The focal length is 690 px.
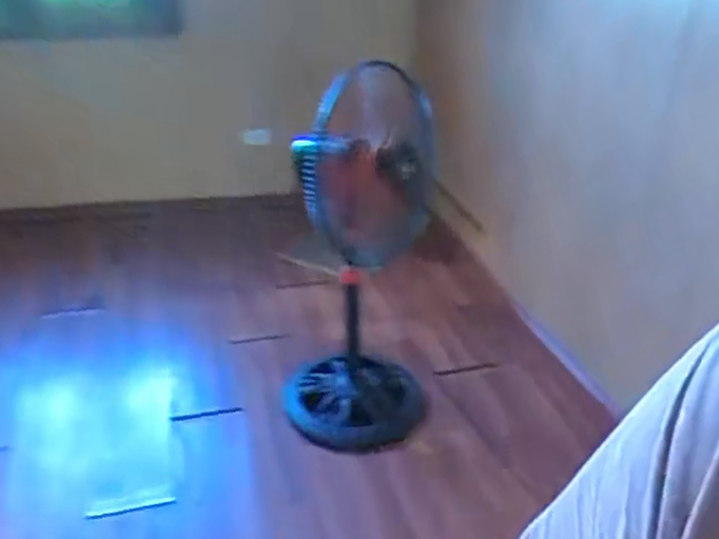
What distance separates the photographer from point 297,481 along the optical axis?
1.68 m

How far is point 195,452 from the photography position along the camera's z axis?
1723 millimetres

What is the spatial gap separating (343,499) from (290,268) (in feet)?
2.90

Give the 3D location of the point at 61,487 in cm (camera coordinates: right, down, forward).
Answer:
(-68.7, 50.5, 158.8)

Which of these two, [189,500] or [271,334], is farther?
[271,334]

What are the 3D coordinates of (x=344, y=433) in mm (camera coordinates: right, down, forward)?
(-40, 430, 1807)

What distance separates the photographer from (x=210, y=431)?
177.7 cm

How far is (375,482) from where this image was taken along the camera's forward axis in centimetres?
170.3

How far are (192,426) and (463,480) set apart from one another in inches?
27.75

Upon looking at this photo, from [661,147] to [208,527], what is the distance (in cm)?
130.0

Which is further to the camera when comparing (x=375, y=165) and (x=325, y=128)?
(x=375, y=165)

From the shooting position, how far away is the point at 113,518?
1572mm

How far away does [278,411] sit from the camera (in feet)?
5.70

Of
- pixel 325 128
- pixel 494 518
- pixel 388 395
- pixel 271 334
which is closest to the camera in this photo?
pixel 325 128

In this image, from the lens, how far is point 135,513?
5.209 ft

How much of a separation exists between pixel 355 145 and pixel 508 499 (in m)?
0.96

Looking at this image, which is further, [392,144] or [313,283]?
[313,283]

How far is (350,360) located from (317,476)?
35.6 cm

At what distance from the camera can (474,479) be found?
5.700 feet

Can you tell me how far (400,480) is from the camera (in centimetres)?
171.0

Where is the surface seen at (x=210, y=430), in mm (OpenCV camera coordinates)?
(-386, 416, 1781)

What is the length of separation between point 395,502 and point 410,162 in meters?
0.83

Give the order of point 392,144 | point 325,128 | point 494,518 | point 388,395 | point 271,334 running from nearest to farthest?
point 325,128
point 392,144
point 494,518
point 388,395
point 271,334
